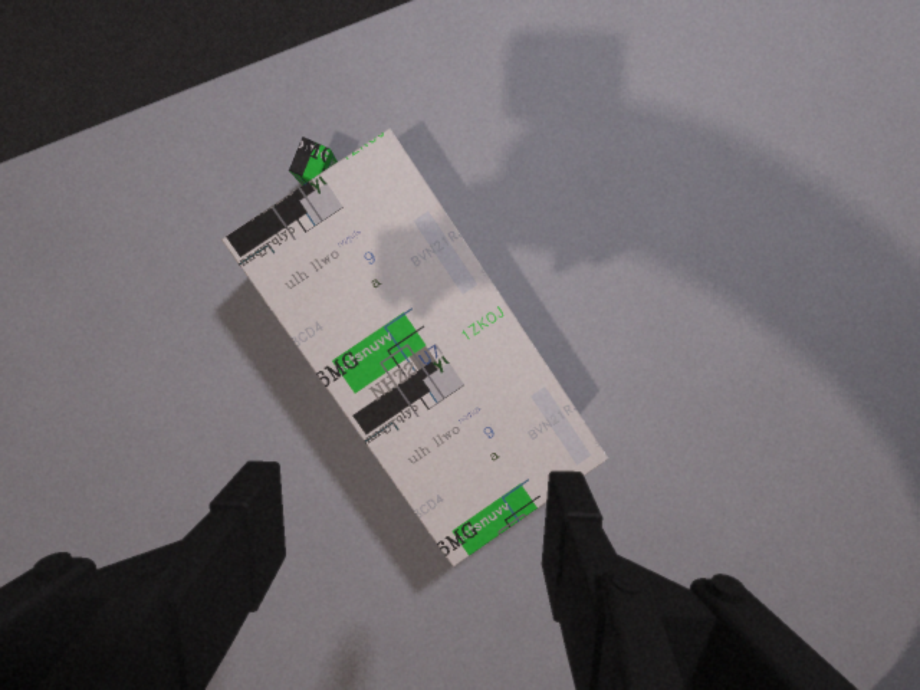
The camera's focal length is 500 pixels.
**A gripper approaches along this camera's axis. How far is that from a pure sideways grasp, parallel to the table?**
85 deg

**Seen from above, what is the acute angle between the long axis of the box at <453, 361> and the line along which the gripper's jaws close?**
54 deg

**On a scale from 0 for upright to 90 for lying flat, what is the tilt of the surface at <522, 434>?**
90 deg

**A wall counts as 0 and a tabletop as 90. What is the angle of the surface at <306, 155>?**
90 deg

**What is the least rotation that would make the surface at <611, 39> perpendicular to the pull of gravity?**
0 deg

